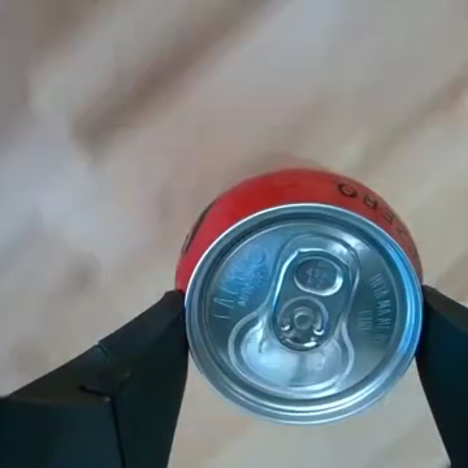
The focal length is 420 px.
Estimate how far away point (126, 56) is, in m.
0.188
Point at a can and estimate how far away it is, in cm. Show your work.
Location: (300, 273)
Edge pixels: (275, 172), (331, 420)
Size in pixels = sqrt((331 - 275)^2 + (420 - 172)^2) = 254 px
True size: about 6.0 cm
Depth = focal length * true size / size in pixels = 420 * 6.0 / 254 = 9.9 cm
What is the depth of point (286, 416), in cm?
9.9
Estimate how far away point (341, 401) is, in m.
0.099
